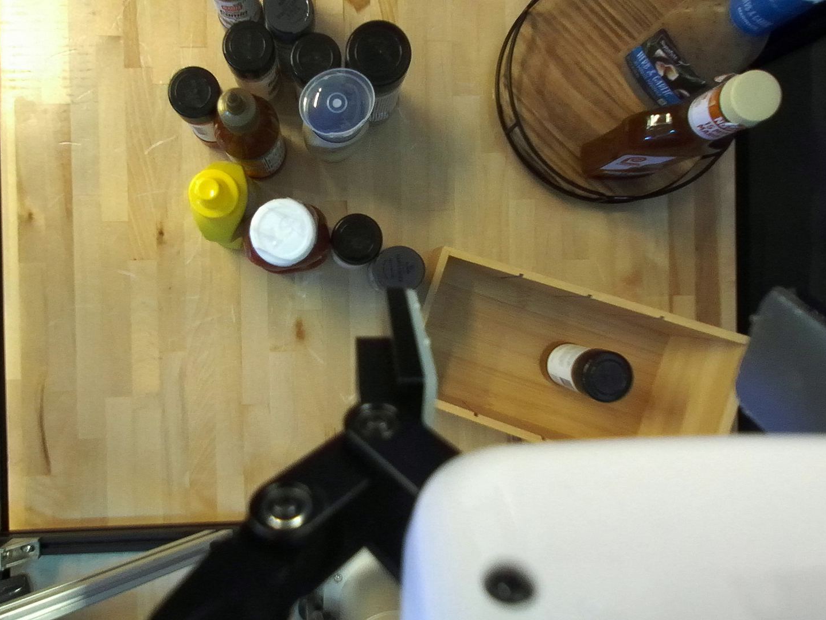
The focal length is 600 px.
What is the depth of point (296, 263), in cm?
48.5
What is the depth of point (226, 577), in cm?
9.3
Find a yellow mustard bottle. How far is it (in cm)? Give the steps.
Pixel: (219, 183)
Opposite edges: (189, 199), (245, 207)
Size in the image = √((245 − 189)² + (207 − 199)²) = 57 px
Physical size ≈ 4.6 cm
Depth = focal length × physical size ÷ size in the image = 600 × 4.6 ÷ 57 = 48.4 cm
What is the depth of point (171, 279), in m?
0.62
